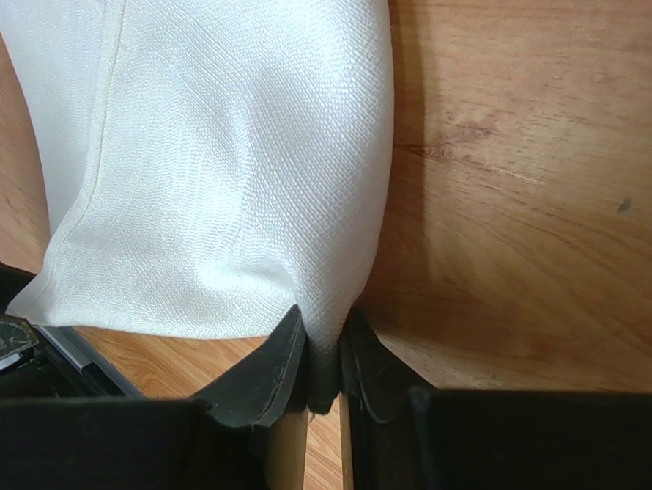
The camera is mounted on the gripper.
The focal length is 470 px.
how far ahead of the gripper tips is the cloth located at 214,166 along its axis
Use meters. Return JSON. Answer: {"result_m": 0.048}
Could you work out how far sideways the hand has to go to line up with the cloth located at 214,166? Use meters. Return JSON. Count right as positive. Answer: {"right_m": -0.038}
